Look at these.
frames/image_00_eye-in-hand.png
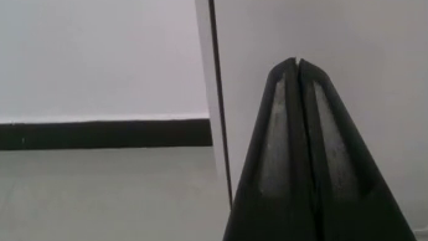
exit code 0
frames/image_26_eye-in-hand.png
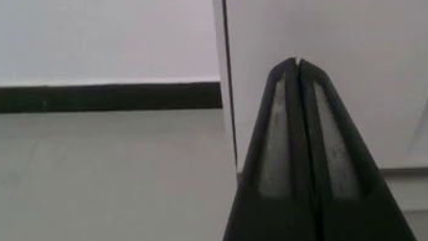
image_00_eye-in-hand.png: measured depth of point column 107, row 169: 75.3 cm
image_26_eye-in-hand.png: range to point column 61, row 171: 78.0 cm
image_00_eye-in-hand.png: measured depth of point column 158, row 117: 72.6 cm
